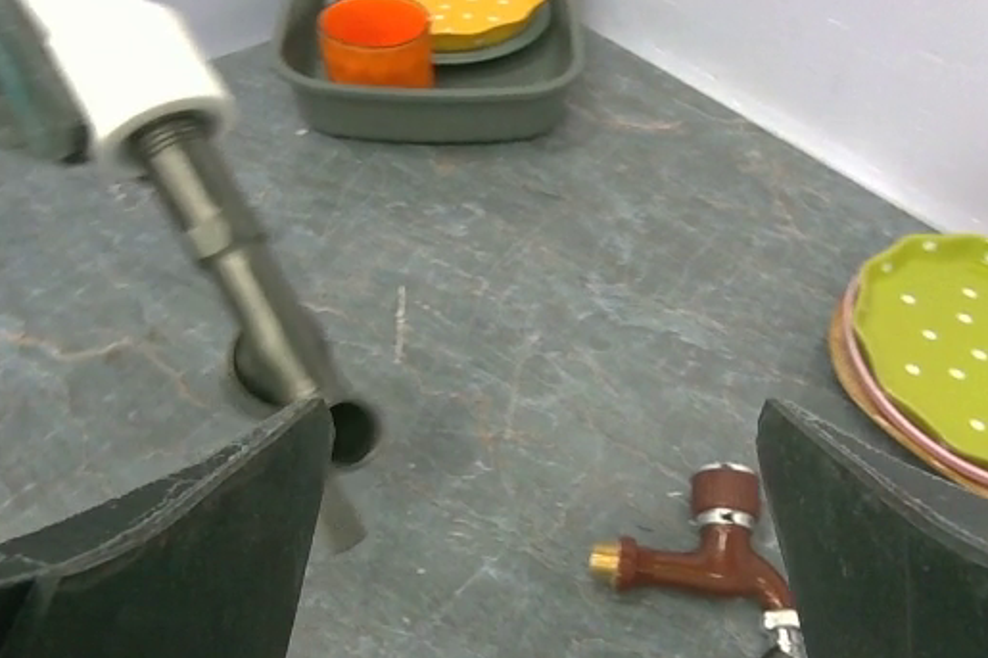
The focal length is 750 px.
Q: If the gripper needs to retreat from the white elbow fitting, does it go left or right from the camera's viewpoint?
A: right
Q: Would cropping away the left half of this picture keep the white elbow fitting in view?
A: no
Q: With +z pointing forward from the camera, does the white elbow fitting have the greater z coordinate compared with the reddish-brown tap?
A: no
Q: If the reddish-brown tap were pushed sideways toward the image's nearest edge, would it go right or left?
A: right
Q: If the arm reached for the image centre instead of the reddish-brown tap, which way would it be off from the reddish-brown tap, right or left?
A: left
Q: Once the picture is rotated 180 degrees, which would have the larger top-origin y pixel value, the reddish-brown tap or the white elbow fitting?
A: the white elbow fitting
